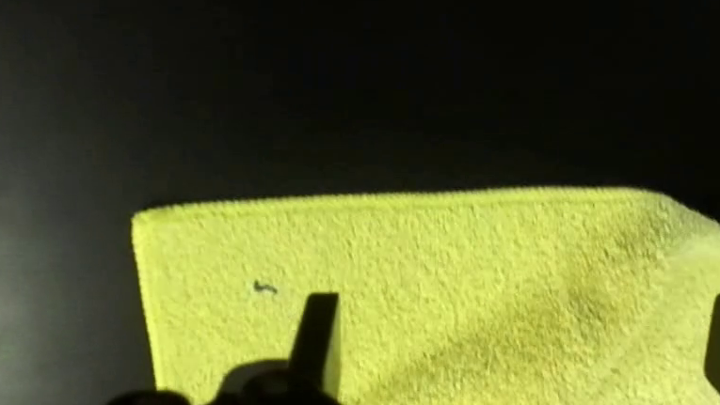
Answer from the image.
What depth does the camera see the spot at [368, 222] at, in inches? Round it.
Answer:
Somewhere near 10 in.
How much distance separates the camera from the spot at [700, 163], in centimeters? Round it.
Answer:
Roughly 28 cm from the viewpoint.
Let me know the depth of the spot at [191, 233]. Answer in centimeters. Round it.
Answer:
The depth is 26 cm.
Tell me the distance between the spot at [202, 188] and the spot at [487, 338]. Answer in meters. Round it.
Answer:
roughly 0.13 m
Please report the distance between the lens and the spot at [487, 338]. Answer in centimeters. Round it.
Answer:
Looks like 28 cm.
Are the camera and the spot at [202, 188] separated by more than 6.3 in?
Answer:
yes
